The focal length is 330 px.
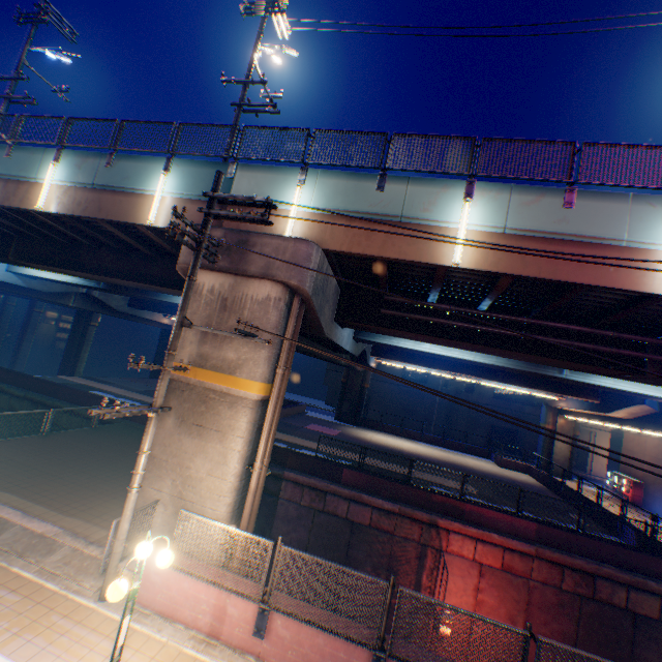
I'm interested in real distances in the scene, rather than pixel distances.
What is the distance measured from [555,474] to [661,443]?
9.35m

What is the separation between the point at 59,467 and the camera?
40.3ft

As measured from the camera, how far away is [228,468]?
880 cm

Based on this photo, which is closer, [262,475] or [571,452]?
[262,475]

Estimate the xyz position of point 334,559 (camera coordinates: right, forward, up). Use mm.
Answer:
(179, 16375, -11283)

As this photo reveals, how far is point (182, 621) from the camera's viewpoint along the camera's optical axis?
6.93m

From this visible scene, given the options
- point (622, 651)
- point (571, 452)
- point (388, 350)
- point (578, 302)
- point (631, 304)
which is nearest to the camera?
point (631, 304)

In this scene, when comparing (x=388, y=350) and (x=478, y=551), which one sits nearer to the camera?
(x=478, y=551)

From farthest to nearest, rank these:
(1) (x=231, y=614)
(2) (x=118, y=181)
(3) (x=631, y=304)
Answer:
(2) (x=118, y=181), (3) (x=631, y=304), (1) (x=231, y=614)

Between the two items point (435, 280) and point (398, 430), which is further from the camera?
point (398, 430)

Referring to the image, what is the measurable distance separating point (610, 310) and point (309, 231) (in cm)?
949

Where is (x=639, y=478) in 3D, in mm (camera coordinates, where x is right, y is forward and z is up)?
(26556, 28469, -12677)

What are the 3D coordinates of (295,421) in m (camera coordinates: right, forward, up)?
(-3.47, 32.22, -8.81)

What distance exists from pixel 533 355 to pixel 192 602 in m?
12.0

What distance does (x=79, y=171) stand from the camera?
40.7 ft

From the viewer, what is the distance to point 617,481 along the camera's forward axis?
3008 centimetres

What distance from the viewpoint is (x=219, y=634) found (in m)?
6.74

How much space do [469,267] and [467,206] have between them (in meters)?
1.72

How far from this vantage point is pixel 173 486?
902 cm

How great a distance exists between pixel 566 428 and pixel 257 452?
36.2 m

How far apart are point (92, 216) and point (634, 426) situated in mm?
33449

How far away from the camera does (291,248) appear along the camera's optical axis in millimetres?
9273

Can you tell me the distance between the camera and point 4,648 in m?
5.69
